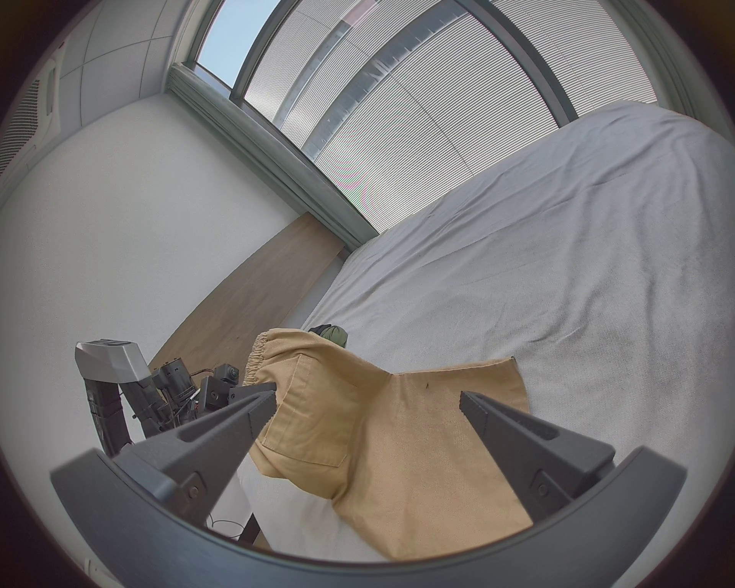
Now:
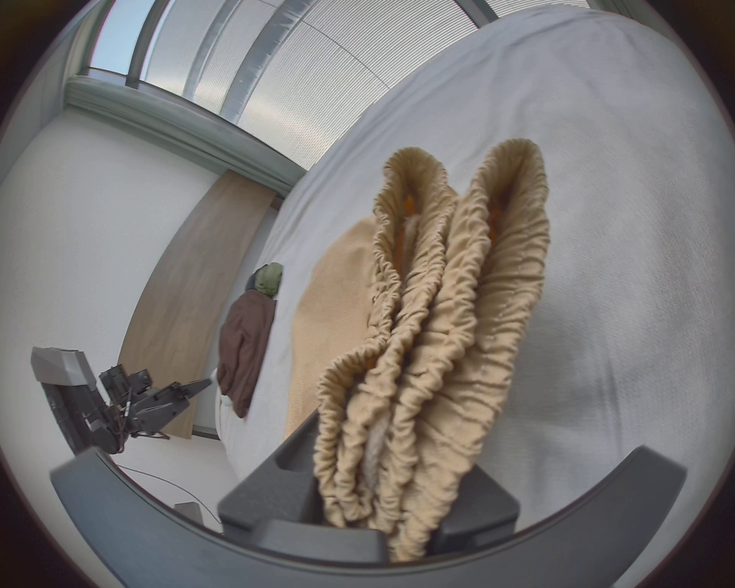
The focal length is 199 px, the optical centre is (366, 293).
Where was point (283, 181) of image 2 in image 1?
[354, 237]
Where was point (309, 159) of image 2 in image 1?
[383, 224]
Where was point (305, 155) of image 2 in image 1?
[381, 219]
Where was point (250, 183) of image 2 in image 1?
[324, 230]
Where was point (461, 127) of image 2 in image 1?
[540, 293]
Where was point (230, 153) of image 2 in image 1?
[313, 199]
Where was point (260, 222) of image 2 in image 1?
[325, 269]
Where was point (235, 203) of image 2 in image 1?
[307, 245]
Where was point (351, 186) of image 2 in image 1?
[431, 294]
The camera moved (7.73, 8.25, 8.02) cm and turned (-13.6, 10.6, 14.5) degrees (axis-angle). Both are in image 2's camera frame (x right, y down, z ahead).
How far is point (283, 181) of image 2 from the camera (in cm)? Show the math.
Match in image 1: (354, 237)
Lens distortion: too large to triangulate
Depth ≈ 116.8 cm
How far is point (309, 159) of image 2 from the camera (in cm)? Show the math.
Match in image 1: (383, 224)
Lens distortion: too large to triangulate
Depth ≈ 112.3 cm
